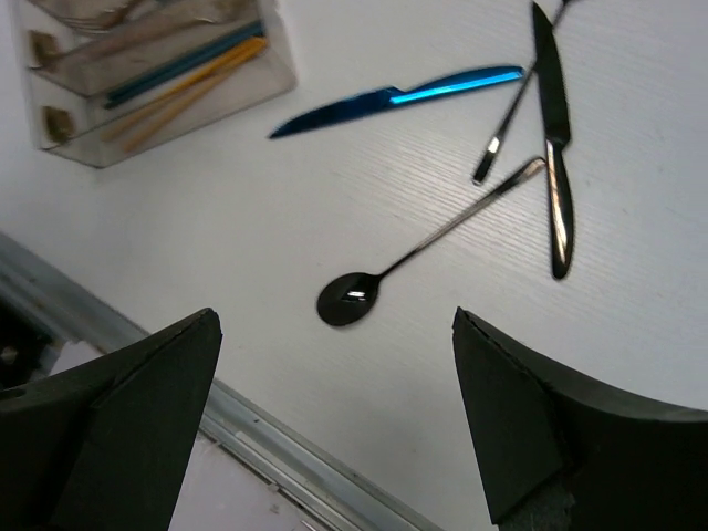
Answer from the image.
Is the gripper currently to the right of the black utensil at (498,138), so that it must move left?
No
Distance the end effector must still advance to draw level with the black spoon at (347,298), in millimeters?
Around 117 millimeters forward.
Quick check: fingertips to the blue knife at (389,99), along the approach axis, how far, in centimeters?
About 25.7 centimeters along the axis.
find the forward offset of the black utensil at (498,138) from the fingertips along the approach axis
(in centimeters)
About 21.2 centimeters, forward only.
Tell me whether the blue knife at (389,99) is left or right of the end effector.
Going by the photo, right.
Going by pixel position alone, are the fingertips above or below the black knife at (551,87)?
The fingertips appear below the black knife at (551,87) in the picture.
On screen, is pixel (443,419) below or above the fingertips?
Pixel (443,419) appears below the fingertips in the camera image.
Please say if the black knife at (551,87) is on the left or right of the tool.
Right, I think.
